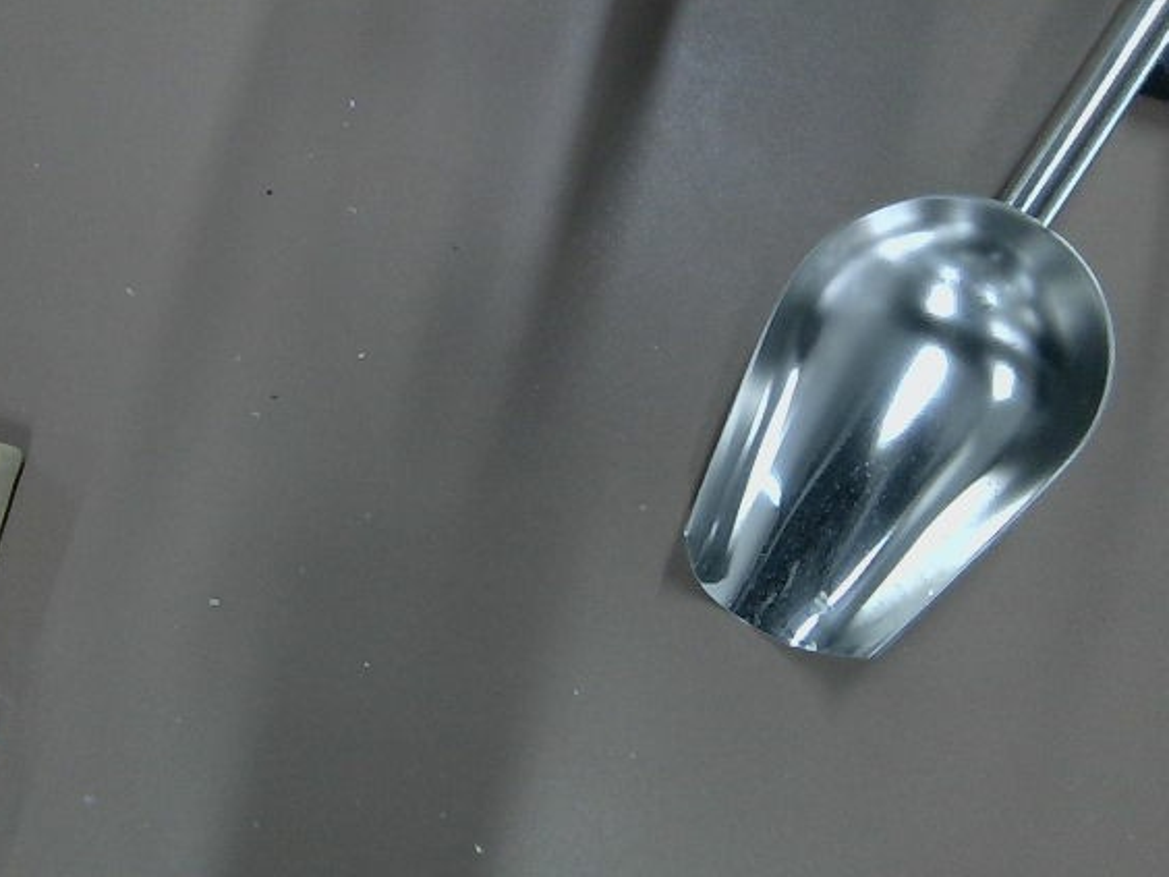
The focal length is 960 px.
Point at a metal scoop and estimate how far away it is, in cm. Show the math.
Position in the image: (927, 380)
Edges: (877, 211), (1095, 421)
Size in the image = √((1095 - 877)² + (421 - 211)²) = 303 px
Physical size ≈ 8.9 cm
Depth = focal length × physical size / size in the image = 960 × 8.9 / 303 = 28.2 cm
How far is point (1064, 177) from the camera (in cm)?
30.1
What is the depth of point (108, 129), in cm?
34.9
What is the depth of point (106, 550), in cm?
32.9
